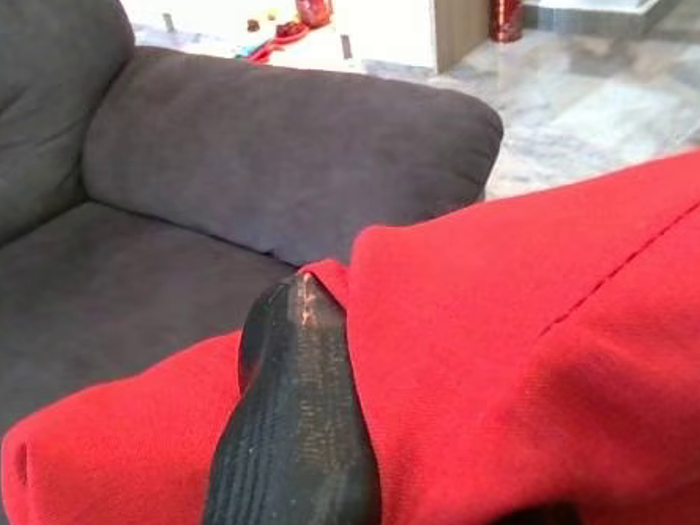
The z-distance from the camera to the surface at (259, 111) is 0.747m.
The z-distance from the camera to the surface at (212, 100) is 0.796m.
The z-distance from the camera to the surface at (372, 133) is 0.659m.
